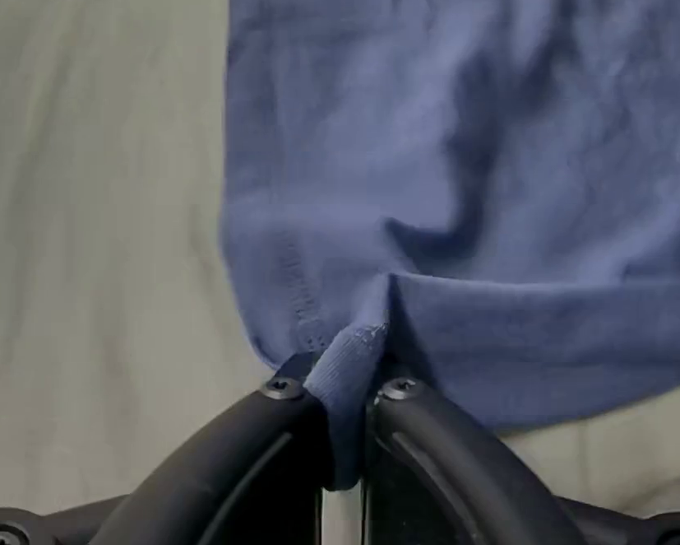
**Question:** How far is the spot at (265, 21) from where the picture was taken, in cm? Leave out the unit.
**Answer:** 19

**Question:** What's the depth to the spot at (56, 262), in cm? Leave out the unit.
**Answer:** 16

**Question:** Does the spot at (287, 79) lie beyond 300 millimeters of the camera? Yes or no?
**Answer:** No.

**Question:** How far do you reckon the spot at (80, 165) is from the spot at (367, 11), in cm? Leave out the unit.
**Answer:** 15

